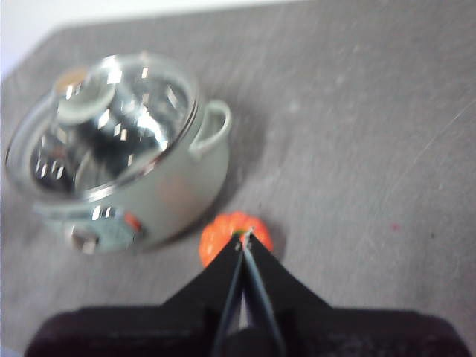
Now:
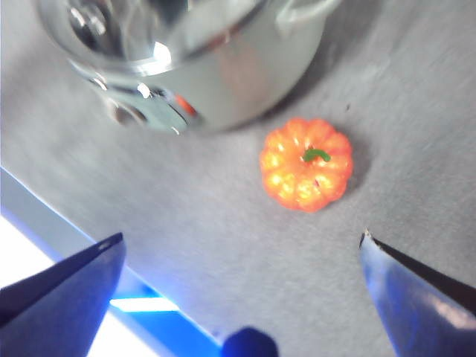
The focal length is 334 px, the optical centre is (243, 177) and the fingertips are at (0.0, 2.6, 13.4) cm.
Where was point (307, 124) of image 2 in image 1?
[229, 216]
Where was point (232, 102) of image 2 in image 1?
[168, 212]
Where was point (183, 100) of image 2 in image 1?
[129, 215]
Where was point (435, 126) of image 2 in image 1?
[321, 204]
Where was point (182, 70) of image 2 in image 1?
[126, 190]
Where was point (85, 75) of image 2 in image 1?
[44, 213]
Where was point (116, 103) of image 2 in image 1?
[72, 230]
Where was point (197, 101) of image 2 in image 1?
[141, 215]
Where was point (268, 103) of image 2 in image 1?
[198, 211]
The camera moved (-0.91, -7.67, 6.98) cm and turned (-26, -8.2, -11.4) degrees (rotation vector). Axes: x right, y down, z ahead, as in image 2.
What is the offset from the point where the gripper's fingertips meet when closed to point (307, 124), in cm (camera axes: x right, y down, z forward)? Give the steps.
Same point in image 1: (229, 216)
Lens distortion: small
Corrected for the turn = (229, 216) rotated by (26, 8.2, 11.4) degrees = (286, 62)
Shift in y = 62 - 124 = -62 px
Pixels from centre = 62 - 177 = -115 px
Depth = (focal length * move down - pixels from centre * move ahead) / shift = (334 * (-7.67) - (-115) * 6.98) / (-62) = (-2561.78 - (-802.7)) / (-62) = -1759.08 / (-62) = 28.4 cm
Right of the camera = (x - centre x) * depth / focal length = (307 - 243) * 28.4 / 334 = 5.4 cm
Down from the camera = (y - centre y) * depth / focal length = (124 - 177) * 28.4 / 334 = -4.5 cm
Offset = (right, down, depth) - fingertips = (5.4, -4.5, 28.4) - (0.0, 2.6, 13.4) = (5.4, -7.1, 15.0) cm
Would the fingertips close on that exact spot? no
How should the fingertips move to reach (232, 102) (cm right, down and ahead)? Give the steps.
Same point in image 1: (168, 212)
Lens distortion: small
Corrected for the turn = (168, 212) rotated by (26, 8.2, 11.4) degrees = (224, 45)
Shift in y = 45 - 102 = -57 px
Pixels from centre = 45 - 177 = -132 px
Depth = (focal length * move down - pixels from centre * move ahead) / shift = (334 * (-7.67) - (-132) * 6.98) / (-57) = (-2561.78 - (-921.36)) / (-57) = -1640.42 / (-57) = 28.8 cm
Right of the camera = (x - centre x) * depth / focal length = (232 - 243) * 28.8 / 334 = -0.9 cm
Down from the camera = (y - centre y) * depth / focal length = (102 - 177) * 28.8 / 334 = -6.5 cm
Offset = (right, down, depth) - fingertips = (-0.9, -6.5, 28.8) - (0.0, 2.6, 13.4) = (-0.9, -9.1, 15.4) cm
Would the fingertips close on that exact spot? no
